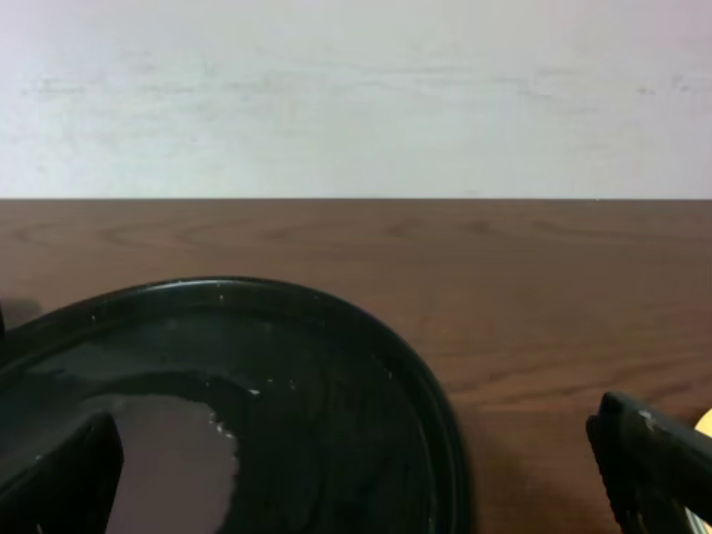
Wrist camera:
Question: Report the depth value at point column 187, row 392. A rough figure will do.
Answer: Roughly 32 centimetres.

Question: What's the camera depth reading for point column 249, row 183? A rough figure will do.
Answer: Point column 249, row 183 sits about 62 centimetres away.

Question: Point column 140, row 423 is it farther from camera than point column 508, row 120? (yes/no)
Answer: No

Question: Order point column 518, row 150 and point column 706, row 316 by distance to the camera: which is closest?
Answer: Going with point column 706, row 316.

Question: What is the direct line distance between point column 518, row 150 and point column 352, row 209? A rough figure will do.
Answer: approx 21 centimetres

Question: What's the z-distance of point column 352, row 209 from the camera? A rough figure will do.
Answer: 59 centimetres or so.

